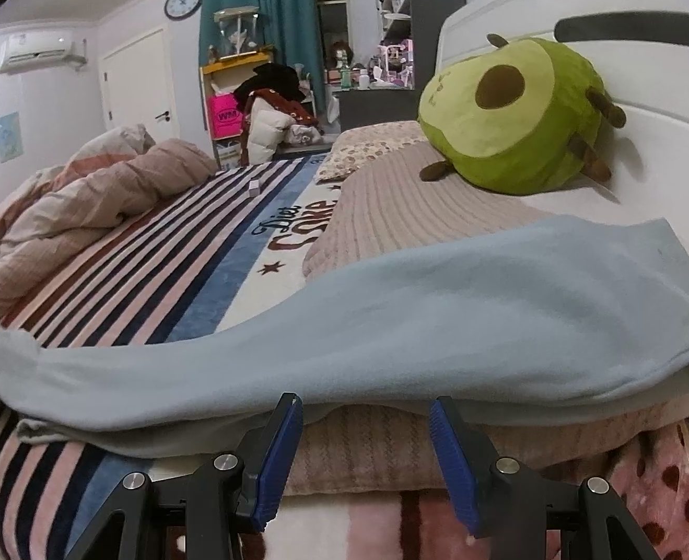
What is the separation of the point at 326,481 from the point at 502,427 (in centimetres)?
10.1

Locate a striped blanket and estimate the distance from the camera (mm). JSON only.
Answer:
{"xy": [162, 278], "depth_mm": 487}

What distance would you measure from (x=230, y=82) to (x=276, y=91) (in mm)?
988

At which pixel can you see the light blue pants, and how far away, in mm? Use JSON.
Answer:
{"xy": [423, 325], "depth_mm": 158}

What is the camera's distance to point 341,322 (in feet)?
0.608

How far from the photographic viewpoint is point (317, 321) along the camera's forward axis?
0.194 m

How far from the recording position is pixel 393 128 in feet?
3.847

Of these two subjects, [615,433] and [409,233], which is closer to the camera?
[615,433]

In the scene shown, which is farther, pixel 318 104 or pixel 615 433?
pixel 318 104

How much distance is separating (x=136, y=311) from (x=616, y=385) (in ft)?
1.749

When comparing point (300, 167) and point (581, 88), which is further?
point (300, 167)

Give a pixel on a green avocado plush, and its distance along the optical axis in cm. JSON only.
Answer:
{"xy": [517, 116], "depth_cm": 34.5}

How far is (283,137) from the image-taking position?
1.882 meters

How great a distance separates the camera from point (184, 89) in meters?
2.541

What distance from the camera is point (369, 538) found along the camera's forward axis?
0.138 metres

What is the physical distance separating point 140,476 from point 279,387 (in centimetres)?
10.0

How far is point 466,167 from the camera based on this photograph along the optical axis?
0.431 meters

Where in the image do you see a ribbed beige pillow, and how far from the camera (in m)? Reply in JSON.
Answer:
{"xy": [397, 210], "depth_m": 0.383}

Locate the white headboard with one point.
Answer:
[684,137]

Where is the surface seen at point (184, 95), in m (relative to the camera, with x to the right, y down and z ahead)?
(-1.617, -1.912, 2.574)

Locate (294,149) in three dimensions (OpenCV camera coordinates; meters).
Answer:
(-0.318, -0.834, 1.911)

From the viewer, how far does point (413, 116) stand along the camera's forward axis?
4.272 feet
